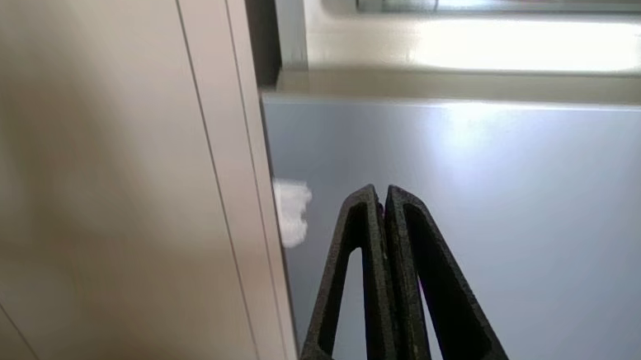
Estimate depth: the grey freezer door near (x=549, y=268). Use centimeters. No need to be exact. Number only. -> 60
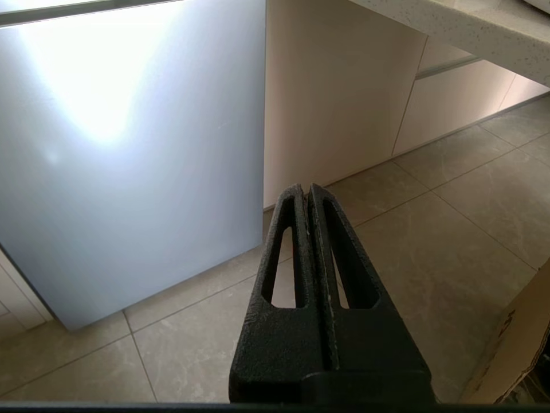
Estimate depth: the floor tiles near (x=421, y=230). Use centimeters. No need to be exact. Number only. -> 133
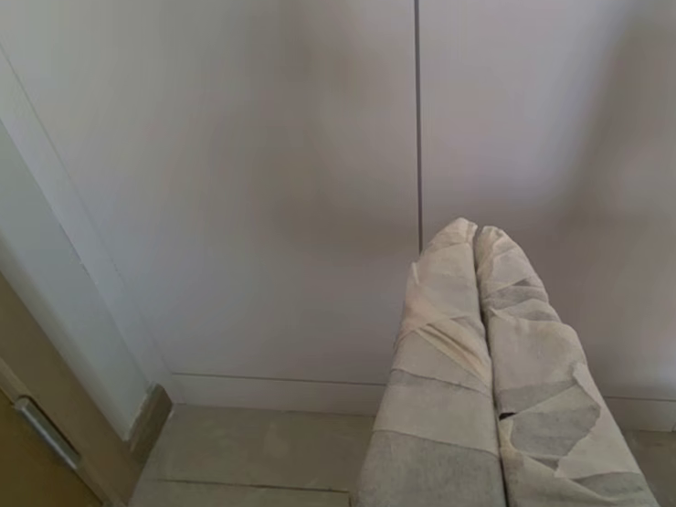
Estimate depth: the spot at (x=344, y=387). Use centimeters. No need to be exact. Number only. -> 107
